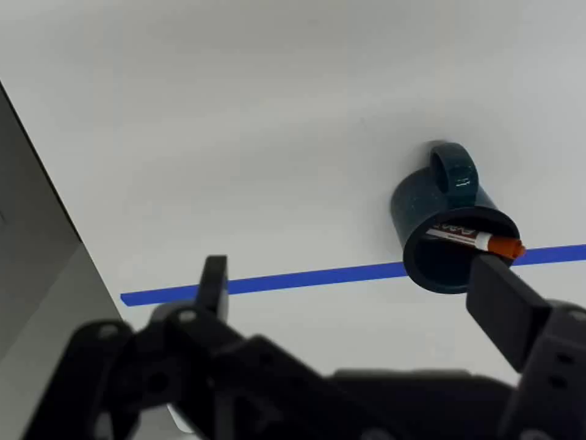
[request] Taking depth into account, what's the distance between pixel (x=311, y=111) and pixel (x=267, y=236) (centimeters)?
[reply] 15.9 centimeters.
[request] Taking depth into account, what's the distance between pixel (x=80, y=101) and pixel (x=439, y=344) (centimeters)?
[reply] 54.7 centimeters.
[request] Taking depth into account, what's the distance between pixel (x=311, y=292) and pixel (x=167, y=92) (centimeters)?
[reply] 30.2 centimeters.
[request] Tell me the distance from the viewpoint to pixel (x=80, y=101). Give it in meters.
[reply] 0.432 meters.
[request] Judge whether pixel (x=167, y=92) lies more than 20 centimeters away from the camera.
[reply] Yep.
